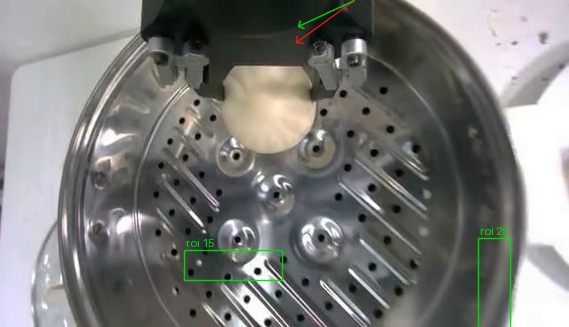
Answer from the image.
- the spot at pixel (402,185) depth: 22.1 centimetres.
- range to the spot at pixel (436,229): 20.6 centimetres.
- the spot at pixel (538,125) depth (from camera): 32.8 centimetres.
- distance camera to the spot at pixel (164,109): 28.2 centimetres.
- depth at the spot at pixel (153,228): 27.0 centimetres.
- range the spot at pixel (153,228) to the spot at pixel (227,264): 8.1 centimetres.
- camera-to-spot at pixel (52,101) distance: 52.5 centimetres.
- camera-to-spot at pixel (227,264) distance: 24.7 centimetres.
